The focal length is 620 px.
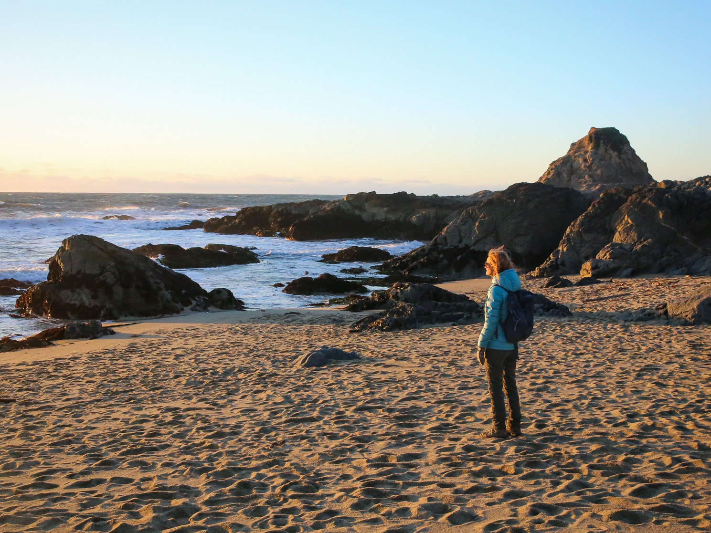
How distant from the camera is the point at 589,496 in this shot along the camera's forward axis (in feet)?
13.5

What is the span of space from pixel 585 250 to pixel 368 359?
576 inches

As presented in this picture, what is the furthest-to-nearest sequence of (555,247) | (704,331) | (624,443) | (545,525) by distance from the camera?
1. (555,247)
2. (704,331)
3. (624,443)
4. (545,525)

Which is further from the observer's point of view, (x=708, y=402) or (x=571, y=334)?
(x=571, y=334)

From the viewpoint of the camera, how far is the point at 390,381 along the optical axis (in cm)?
785

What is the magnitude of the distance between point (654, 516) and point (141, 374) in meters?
7.20

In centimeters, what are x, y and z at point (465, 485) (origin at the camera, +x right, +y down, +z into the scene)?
(79, 157, 442)

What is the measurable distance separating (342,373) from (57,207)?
76.8m

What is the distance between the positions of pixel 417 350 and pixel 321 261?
2109 centimetres

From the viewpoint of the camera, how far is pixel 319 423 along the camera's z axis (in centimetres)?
618

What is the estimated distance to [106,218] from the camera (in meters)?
58.3

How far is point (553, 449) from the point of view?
5086 mm

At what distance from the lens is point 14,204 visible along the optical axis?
7353 cm

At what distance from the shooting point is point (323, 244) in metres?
39.8

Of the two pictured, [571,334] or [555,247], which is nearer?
[571,334]

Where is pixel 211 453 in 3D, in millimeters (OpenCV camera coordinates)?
(-1258, 1636, 5374)

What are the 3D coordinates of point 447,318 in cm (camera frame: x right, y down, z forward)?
(189, 109, 1285)

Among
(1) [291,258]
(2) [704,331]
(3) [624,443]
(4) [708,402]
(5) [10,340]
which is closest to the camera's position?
(3) [624,443]

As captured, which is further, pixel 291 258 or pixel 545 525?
pixel 291 258

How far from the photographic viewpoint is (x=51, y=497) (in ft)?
14.6

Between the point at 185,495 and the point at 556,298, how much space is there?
12.9 m

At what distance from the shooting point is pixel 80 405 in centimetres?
725

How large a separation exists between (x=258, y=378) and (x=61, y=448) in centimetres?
315
